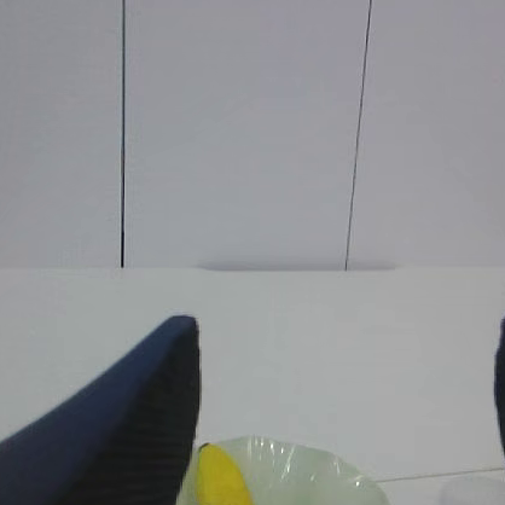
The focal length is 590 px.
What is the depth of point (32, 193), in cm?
96.0
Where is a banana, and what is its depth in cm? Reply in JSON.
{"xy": [222, 481], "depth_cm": 44.2}
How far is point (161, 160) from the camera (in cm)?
99.6
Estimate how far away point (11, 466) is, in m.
0.07
